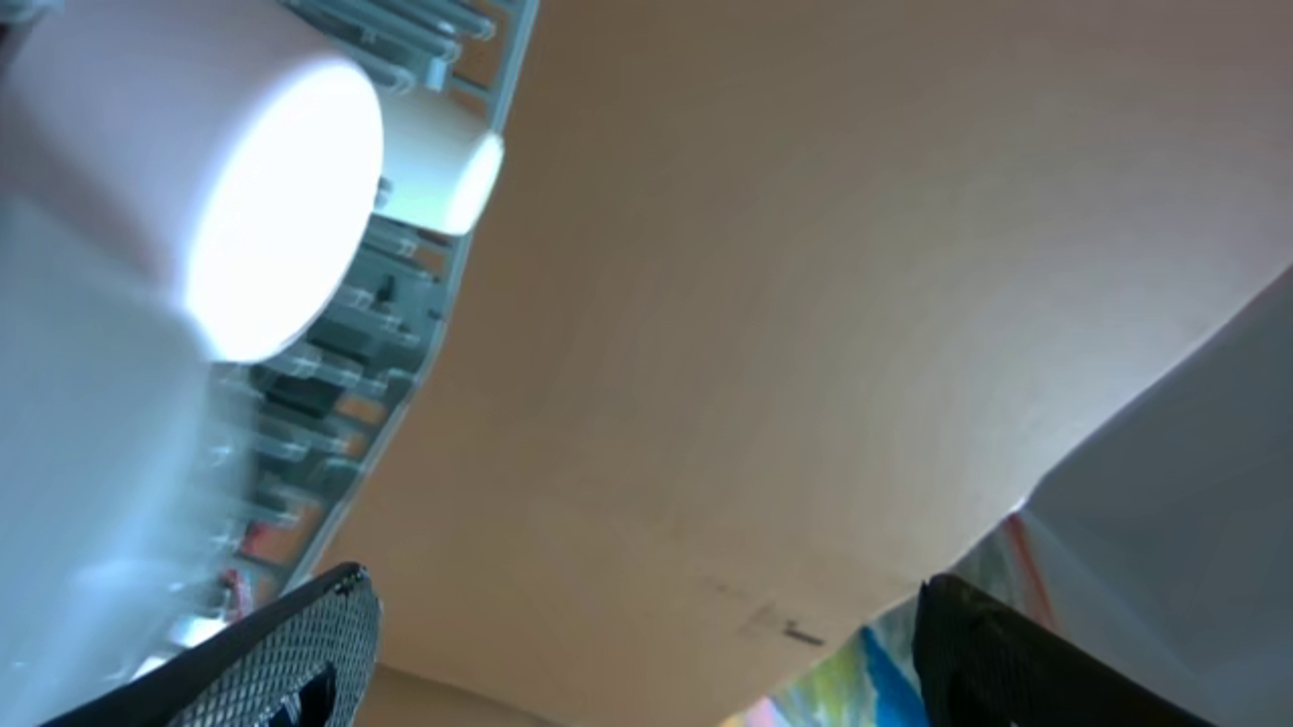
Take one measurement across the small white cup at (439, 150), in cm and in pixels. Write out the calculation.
Physical size ≈ 6.3 cm
Edges: (438, 231), (440, 97)
Apparent size = √((440 - 438)² + (231 - 97)²) = 134 px
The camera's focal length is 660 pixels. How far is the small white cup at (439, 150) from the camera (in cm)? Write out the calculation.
Distance from the camera = focal length × physical size / apparent size = 660 × 6.3 / 134 = 31.0 cm
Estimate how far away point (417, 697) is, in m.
1.29
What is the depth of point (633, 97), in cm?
54.5
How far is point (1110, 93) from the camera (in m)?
0.50
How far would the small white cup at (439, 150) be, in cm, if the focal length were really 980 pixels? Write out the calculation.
Distance from the camera = focal length × physical size / apparent size = 980 × 6.3 / 134 = 46.1 cm
